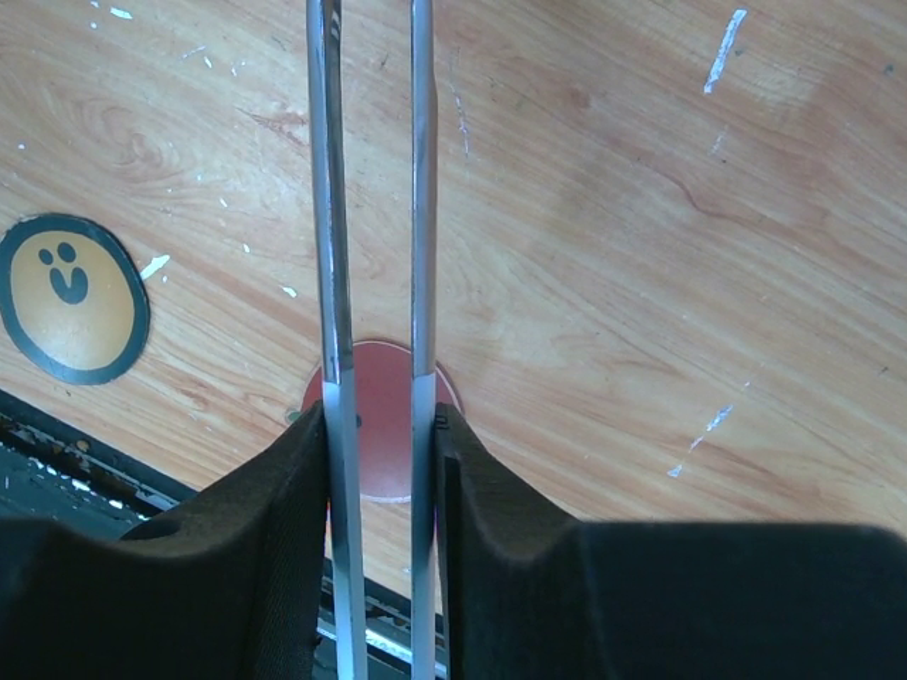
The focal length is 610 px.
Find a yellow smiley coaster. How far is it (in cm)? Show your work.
Position in the image: (72, 301)
Endpoints: (44, 215), (100, 383)
Size in pixels = sqrt((100 - 44)^2 + (383 - 215)^2) = 177 px
Actual size ≈ 8.6 cm
Distance from the camera = focal length * actual size / size in pixels = 610 * 8.6 / 177 = 29.6 cm
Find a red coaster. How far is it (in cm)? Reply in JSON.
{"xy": [380, 357], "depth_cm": 27.4}
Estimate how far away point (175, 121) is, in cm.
24.7
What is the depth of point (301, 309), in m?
0.273
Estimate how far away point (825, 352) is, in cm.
23.6
